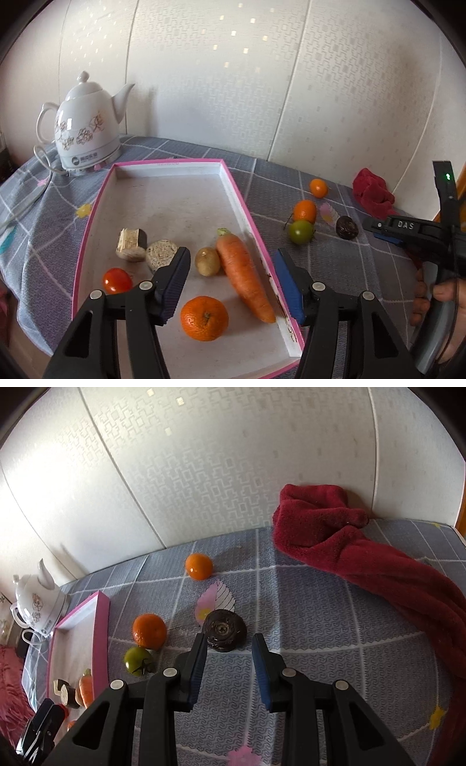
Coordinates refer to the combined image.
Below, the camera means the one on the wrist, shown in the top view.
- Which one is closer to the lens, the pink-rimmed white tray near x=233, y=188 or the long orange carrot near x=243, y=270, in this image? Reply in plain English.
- Between the pink-rimmed white tray near x=233, y=188 and the long orange carrot near x=243, y=270, the one that comes first in depth is the long orange carrot.
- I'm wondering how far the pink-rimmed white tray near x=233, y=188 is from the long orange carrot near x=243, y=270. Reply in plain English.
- Straight-line distance, the long orange carrot near x=243, y=270 to the pink-rimmed white tray near x=233, y=188: 4.8 inches.
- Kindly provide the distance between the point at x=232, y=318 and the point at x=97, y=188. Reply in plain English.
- As the crow flies, the point at x=232, y=318 to the point at x=97, y=188 is 10.7 inches.
